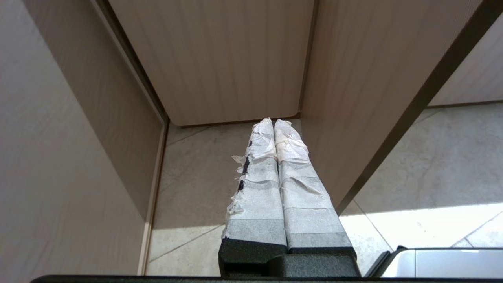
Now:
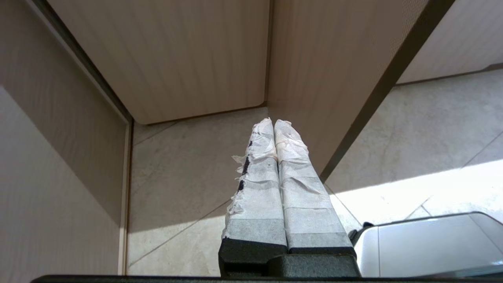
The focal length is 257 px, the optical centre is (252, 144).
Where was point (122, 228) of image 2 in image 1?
[147, 223]
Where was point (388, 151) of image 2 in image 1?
[427, 174]
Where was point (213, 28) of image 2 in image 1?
[255, 34]
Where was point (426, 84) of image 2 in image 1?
[475, 108]
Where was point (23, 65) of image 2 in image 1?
[81, 57]
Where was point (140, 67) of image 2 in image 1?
[181, 69]
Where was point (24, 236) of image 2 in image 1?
[61, 212]
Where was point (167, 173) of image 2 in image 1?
[195, 175]
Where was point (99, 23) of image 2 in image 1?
[150, 25]
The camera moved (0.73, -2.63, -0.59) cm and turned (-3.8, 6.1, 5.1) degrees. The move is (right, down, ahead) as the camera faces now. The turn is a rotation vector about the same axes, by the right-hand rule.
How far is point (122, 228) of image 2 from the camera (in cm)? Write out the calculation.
In image 1: (147, 223)
Lens distortion: small
With the camera's turn undone = (147, 223) rotated by (3.8, -6.1, -5.1) degrees = (123, 219)
Shift in y = 219 - 228 = -9 px, too small to triangulate
Estimated depth ≈ 69.1 cm
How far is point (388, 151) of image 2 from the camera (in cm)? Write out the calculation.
In image 1: (427, 174)
Lens distortion: small
With the camera's turn undone = (427, 174) rotated by (3.8, -6.1, -5.1) degrees = (390, 142)
Shift in y = 142 - 151 = -9 px, too small to triangulate
Estimated depth ≈ 83.8 cm
